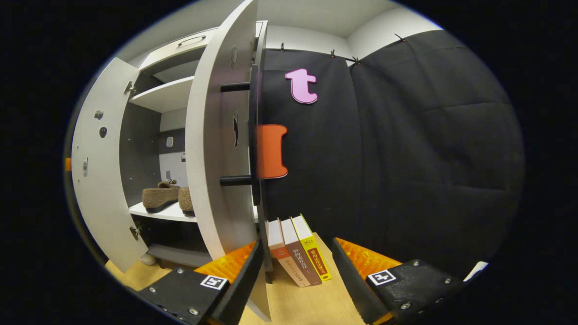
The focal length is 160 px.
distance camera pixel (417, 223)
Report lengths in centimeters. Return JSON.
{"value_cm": 52.7}

